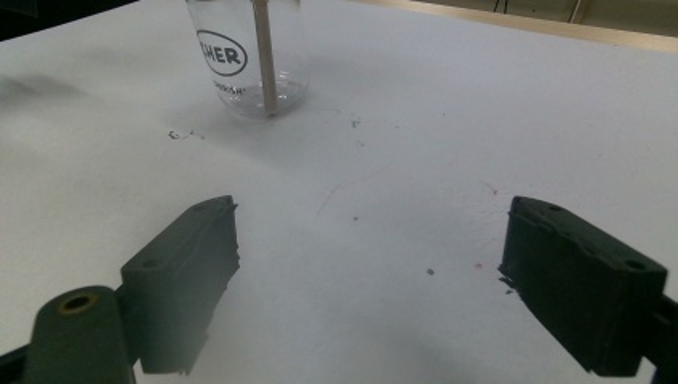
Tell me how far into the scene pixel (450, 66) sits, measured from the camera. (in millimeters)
That's 296 millimeters.
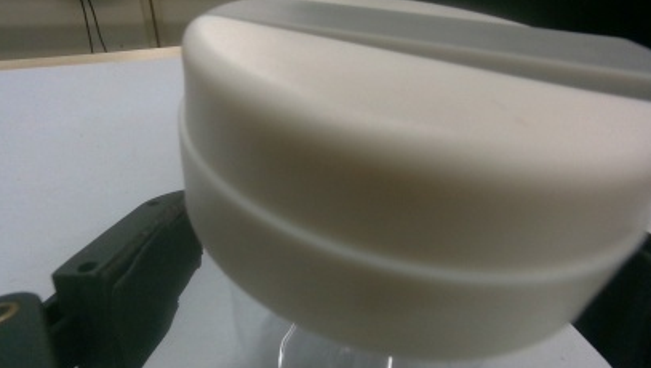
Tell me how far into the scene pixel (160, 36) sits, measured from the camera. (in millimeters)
That's 1335 millimeters.
